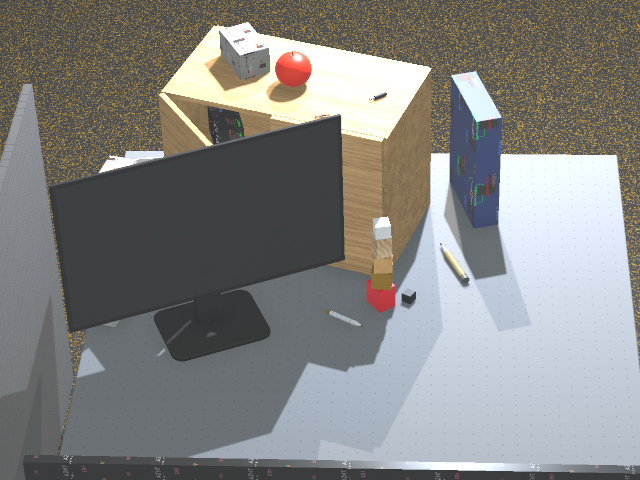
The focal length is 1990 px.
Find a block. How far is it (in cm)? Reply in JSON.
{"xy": [381, 297], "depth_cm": 426.3}
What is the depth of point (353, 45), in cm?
649.3
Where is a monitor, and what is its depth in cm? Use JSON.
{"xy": [201, 234], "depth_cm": 410.3}
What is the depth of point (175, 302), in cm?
418.6
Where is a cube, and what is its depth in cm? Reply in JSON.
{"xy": [381, 228], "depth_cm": 416.1}
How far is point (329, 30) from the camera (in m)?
6.568
